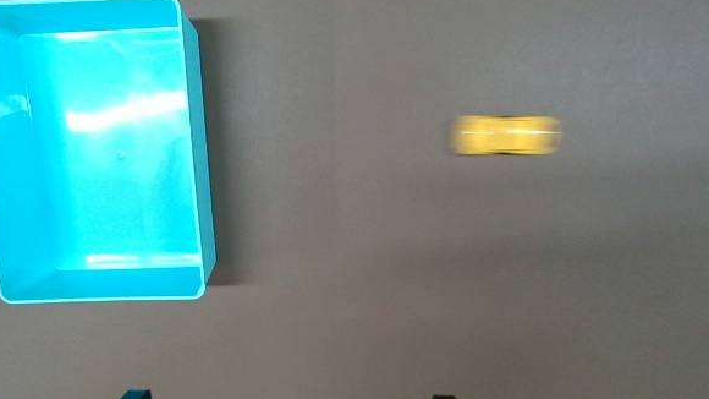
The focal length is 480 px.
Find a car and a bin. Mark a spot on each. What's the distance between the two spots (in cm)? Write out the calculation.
Car: at (507, 135), depth: about 59.2 cm
Bin: at (202, 178), depth: about 56.5 cm
Offset across the image: about 38.0 cm
Depth offset = 59.2 - 56.5 = 2.7 cm
Distance = sqrt(offset across the image^2 + depth offset^2) = sqrt(38.0^2 + 2.7^2) = 38.1 cm
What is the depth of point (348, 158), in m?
0.601
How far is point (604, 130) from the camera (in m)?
0.590
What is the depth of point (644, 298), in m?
0.639
